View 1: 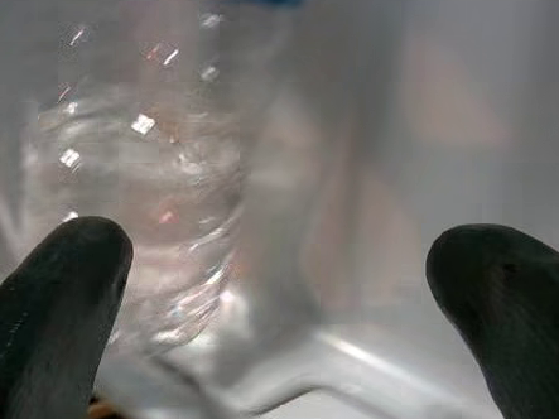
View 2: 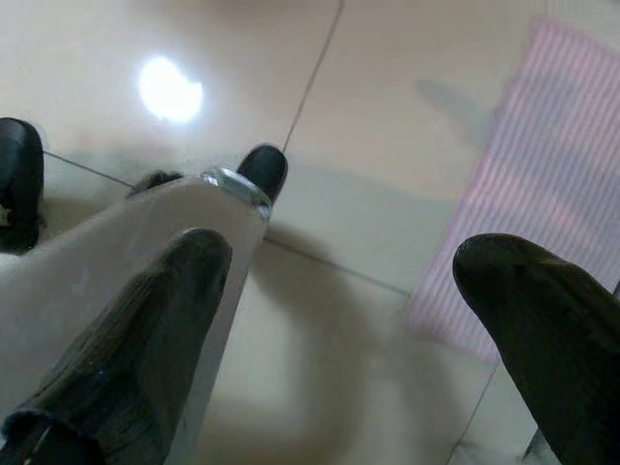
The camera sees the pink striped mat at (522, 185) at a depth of twenty-three inches.
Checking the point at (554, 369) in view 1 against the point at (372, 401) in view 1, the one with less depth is the point at (554, 369) in view 1.
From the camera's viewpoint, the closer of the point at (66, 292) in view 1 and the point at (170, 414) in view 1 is the point at (66, 292) in view 1.
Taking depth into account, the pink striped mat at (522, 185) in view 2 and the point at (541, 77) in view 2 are six inches apart.
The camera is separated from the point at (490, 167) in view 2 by twenty-three inches.
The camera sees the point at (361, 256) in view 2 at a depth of twenty-four inches.
